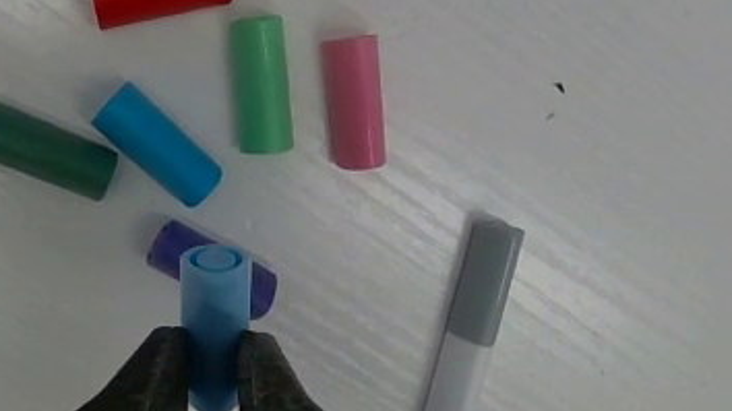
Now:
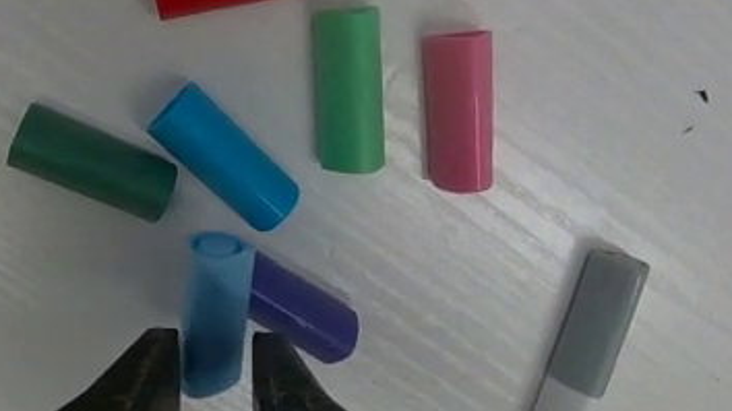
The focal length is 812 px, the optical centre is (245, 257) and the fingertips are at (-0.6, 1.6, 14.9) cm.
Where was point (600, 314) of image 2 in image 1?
[487, 276]
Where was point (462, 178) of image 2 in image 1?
[359, 159]
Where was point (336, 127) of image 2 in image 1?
[251, 117]
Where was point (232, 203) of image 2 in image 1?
[165, 184]
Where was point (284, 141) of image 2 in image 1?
[207, 130]
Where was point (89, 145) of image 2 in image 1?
[42, 136]
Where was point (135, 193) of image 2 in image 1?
[81, 176]
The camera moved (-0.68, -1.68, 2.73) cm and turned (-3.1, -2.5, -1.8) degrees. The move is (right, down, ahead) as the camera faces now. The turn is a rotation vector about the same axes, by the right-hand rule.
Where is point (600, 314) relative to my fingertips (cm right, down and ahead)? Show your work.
Same point in image 1: (487, 276)
Lens distortion: small
With the camera's turn undone = (487, 276) rotated by (3.1, 2.5, 1.8) degrees = (526, 240)
Parallax in x = 526 - 600 = -74 px
Pixels from centre = 526 - 245 = 281 px
Depth = (focal length * move right - pixels from centre * move ahead) / parallax = (812 * (-0.68) - 281 * 2.73) / (-74) = (-552.16 - 767.13) / (-74) = -1319.29 / (-74) = 17.8 cm
Right of the camera = (x - centre x) * depth / focal length = (600 - 245) * 17.8 / 812 = 7.8 cm
Down from the camera = (y - centre y) * depth / focal length = (314 - 257) * 17.8 / 812 = 1.2 cm
From the fingertips = (right, down, depth) - fingertips = (7.8, 1.2, 17.8) - (-0.6, 1.6, 14.9) = (8.4, -0.4, 2.9) cm
Between the fingers? no
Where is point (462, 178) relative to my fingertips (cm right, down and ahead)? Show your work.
Same point in image 1: (359, 159)
Lens distortion: small
With the camera's turn undone = (359, 159) rotated by (3.1, 2.5, 1.8) degrees = (400, 117)
Parallax in x = 400 - 462 = -62 px
Pixels from centre = 400 - 245 = 155 px
Depth = (focal length * move right - pixels from centre * move ahead) / parallax = (812 * (-0.68) - 155 * 2.73) / (-62) = (-552.16 - 423.15) / (-62) = -975.31 / (-62) = 15.7 cm
Right of the camera = (x - centre x) * depth / focal length = (462 - 245) * 15.7 / 812 = 4.2 cm
Down from the camera = (y - centre y) * depth / focal length = (178 - 257) * 15.7 / 812 = -1.5 cm
From the fingertips = (right, down, depth) - fingertips = (4.2, -1.5, 15.7) - (-0.6, 1.6, 14.9) = (4.8, -3.1, 0.8) cm
Between the fingers? no
